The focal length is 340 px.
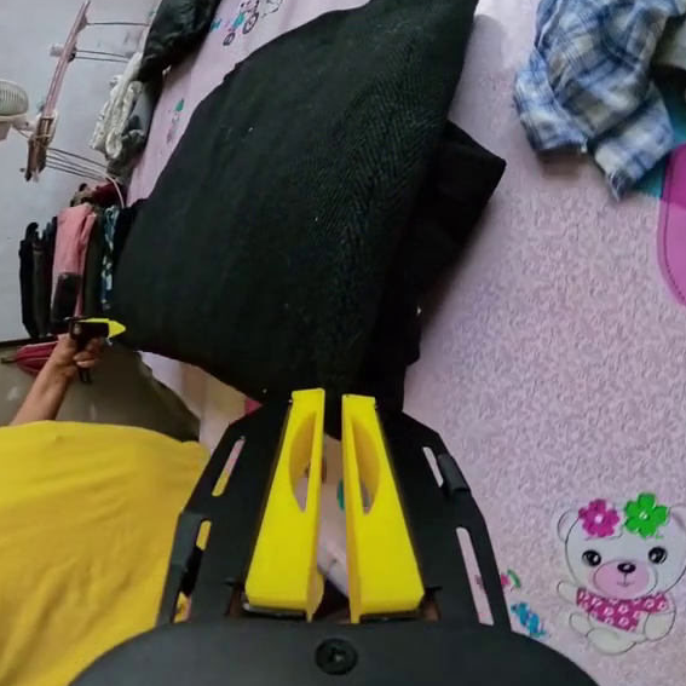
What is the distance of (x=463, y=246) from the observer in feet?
0.958

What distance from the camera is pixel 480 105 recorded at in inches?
10.64

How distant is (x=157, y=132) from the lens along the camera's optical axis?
0.903 m

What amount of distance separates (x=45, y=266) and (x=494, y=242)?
1583 millimetres

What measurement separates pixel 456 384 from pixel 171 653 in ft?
0.970

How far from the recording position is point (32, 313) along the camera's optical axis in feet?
3.586

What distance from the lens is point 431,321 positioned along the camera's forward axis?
0.316 metres

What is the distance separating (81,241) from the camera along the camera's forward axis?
75.0 centimetres

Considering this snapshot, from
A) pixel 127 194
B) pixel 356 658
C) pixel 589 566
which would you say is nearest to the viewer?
pixel 356 658

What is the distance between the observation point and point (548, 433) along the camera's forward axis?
242 millimetres

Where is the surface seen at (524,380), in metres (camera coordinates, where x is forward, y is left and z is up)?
(0.258, -0.151, -0.027)

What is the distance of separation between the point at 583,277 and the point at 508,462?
165mm

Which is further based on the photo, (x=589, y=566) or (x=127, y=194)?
(x=127, y=194)

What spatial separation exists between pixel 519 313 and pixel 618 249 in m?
0.097

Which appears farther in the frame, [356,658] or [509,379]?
[509,379]

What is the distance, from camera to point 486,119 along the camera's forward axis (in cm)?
26.8

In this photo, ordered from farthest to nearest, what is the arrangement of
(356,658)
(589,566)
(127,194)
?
1. (127,194)
2. (589,566)
3. (356,658)

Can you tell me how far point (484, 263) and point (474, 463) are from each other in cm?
17.9

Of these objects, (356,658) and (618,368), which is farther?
(618,368)

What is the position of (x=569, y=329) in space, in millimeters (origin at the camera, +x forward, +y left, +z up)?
(234, -177, 15)

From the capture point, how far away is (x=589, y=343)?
8.75 inches

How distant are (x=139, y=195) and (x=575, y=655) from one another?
145.7 cm

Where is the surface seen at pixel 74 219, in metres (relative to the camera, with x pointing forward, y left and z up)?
(0.758, 0.754, 0.382)
